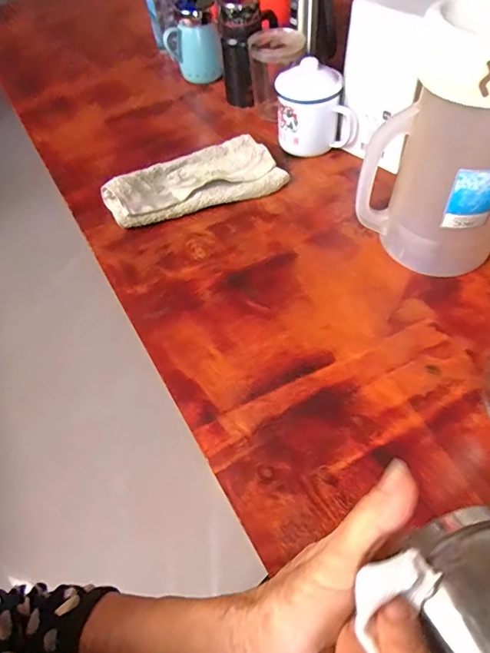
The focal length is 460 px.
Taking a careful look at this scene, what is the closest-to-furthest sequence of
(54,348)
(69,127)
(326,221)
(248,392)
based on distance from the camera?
(248,392) → (326,221) → (69,127) → (54,348)

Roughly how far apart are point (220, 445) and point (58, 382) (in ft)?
2.778

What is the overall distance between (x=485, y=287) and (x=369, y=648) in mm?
441

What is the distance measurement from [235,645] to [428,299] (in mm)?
406

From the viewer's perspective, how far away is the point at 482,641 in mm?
191

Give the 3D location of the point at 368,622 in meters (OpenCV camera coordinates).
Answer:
(0.054, 0.130, 0.203)

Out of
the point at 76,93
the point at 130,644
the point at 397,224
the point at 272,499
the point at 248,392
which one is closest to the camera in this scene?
the point at 130,644

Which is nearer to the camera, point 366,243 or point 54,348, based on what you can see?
point 366,243

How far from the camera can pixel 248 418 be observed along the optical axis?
0.457m

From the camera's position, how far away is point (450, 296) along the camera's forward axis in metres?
0.519

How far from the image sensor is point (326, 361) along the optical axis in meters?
0.486

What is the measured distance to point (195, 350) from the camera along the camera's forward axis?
0.518 m

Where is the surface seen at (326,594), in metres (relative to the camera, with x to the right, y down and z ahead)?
(0.037, 0.123, 0.214)

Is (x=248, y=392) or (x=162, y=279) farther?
(x=162, y=279)

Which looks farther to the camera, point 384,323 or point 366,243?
point 366,243

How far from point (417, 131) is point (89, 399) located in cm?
95.8

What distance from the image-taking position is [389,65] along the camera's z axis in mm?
623

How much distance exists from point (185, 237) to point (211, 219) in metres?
0.052

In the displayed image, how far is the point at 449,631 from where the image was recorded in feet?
0.667

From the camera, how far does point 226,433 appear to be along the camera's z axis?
1.476 ft

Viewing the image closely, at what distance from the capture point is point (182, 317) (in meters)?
0.548

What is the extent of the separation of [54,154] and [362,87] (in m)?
0.508

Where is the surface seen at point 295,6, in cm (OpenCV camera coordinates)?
(8.0, -50.8, 73.6)
